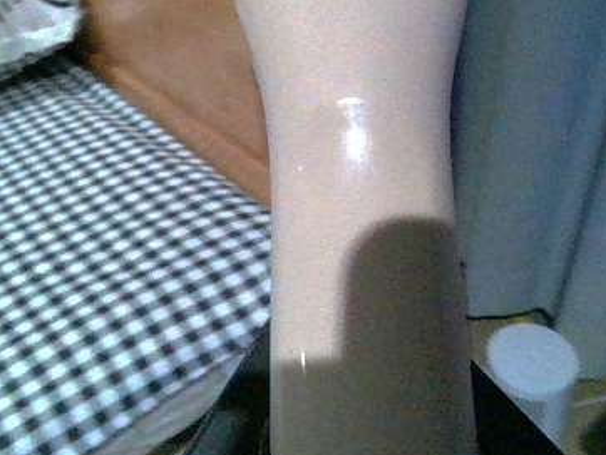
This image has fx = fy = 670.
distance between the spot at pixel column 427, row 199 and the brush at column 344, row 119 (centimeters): 1.4
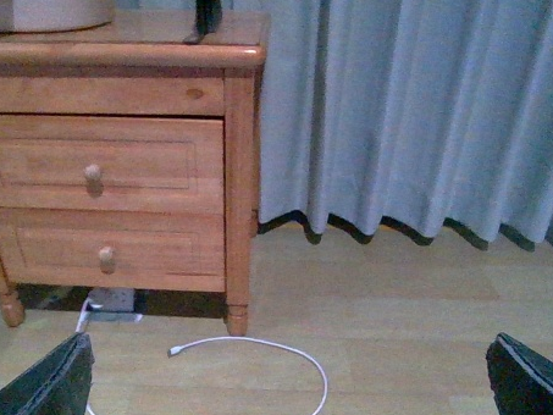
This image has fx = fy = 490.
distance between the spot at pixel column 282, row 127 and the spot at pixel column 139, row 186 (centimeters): 34.9
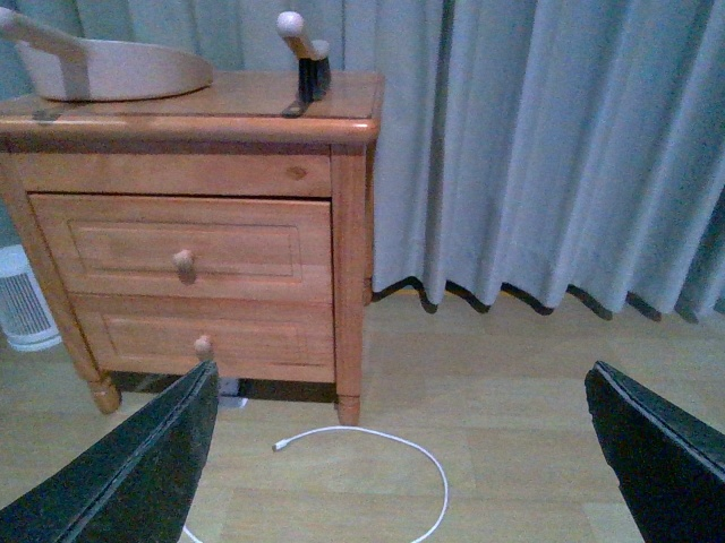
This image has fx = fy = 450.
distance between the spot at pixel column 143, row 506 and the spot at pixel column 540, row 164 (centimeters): 92.5
